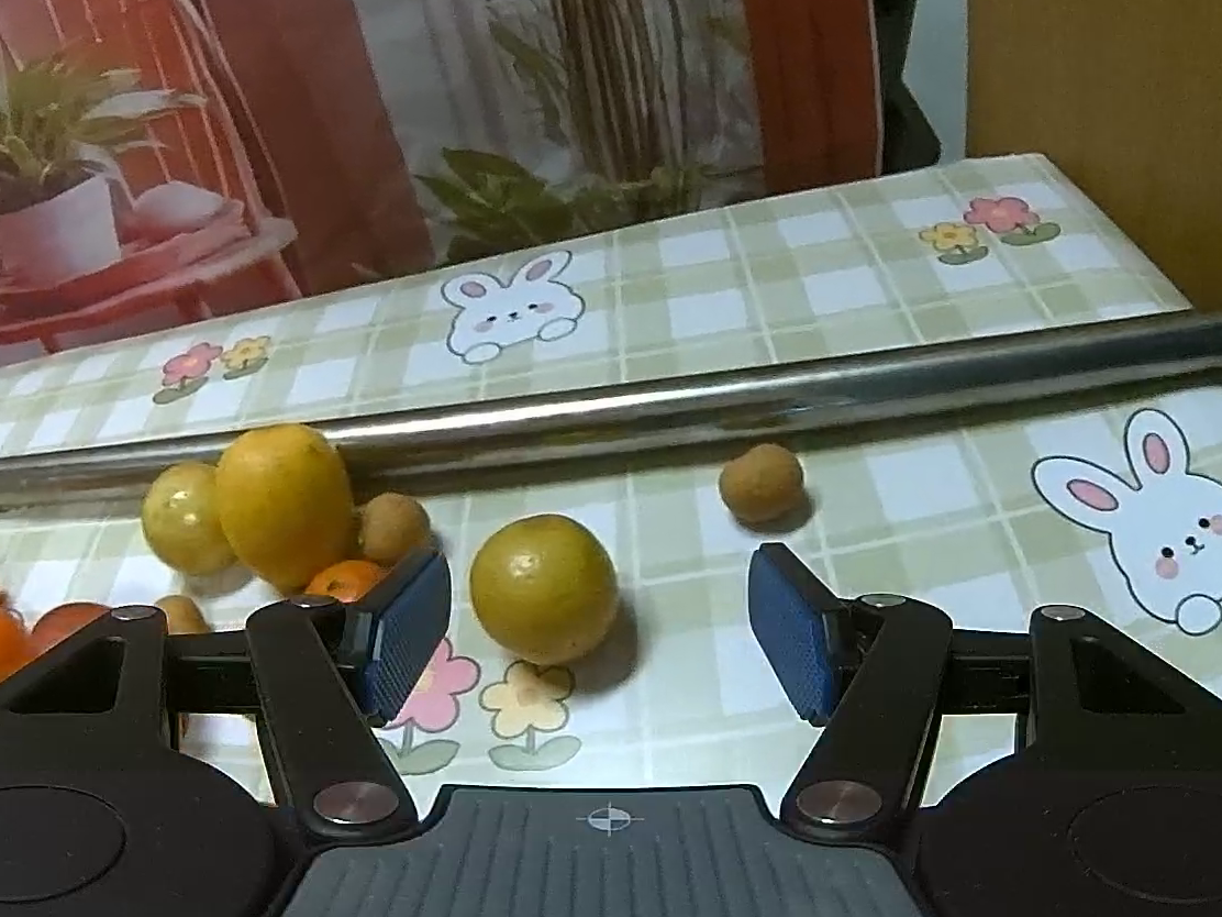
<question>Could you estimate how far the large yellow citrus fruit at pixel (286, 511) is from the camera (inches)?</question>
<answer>I'd say 11.1 inches.</answer>
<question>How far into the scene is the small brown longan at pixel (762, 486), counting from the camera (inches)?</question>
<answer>Maybe 10.9 inches.</answer>
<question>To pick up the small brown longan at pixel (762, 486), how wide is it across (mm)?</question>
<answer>Best guess: 30 millimetres.</answer>
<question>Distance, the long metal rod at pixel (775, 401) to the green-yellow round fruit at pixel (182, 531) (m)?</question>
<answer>Estimated: 0.243 metres.</answer>
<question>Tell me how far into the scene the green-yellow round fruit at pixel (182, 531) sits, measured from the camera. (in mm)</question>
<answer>It's 302 millimetres away.</answer>
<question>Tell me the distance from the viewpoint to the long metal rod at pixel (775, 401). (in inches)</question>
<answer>It's about 11.9 inches away.</answer>
